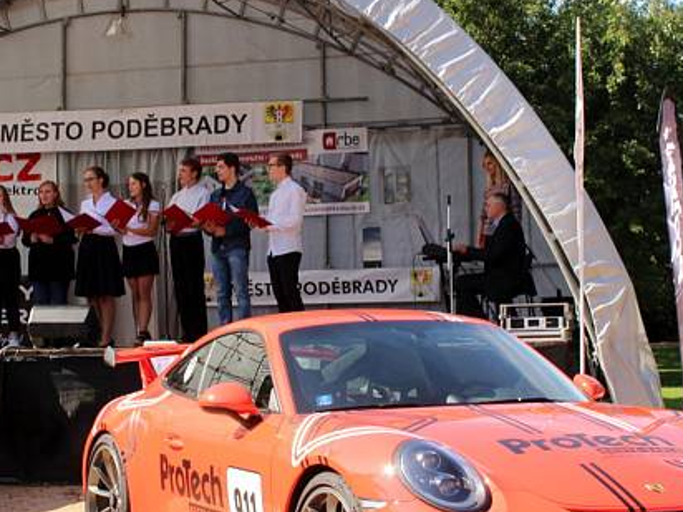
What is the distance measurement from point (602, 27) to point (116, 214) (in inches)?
656

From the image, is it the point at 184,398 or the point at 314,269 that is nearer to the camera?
the point at 184,398

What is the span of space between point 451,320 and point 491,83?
6.21 meters

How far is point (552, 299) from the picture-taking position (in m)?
17.7

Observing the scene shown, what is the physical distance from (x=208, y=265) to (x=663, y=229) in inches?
474

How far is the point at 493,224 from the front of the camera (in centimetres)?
1486

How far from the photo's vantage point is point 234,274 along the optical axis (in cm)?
1526

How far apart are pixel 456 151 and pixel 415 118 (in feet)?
2.49

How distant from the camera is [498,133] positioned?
12.7m

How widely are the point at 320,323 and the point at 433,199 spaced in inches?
563

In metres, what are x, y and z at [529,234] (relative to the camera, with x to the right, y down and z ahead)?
(2.65, -0.30, 20.81)

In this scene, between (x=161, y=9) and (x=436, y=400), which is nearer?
(x=436, y=400)

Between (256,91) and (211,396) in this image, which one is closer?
(211,396)

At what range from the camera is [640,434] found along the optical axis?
227 inches

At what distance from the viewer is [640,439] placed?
5690 millimetres

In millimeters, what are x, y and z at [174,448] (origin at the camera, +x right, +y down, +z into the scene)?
(-805, 929, 7089)

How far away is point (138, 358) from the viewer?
9370 mm

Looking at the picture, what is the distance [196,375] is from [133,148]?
14942 mm

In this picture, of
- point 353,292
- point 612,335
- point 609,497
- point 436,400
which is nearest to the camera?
point 609,497

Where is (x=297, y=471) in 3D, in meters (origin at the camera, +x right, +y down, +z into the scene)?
(-0.17, 0.86, 5.84)

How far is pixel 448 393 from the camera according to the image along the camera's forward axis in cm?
635

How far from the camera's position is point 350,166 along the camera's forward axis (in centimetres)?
2121

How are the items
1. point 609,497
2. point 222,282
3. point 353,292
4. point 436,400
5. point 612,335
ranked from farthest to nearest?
1. point 353,292
2. point 222,282
3. point 612,335
4. point 436,400
5. point 609,497
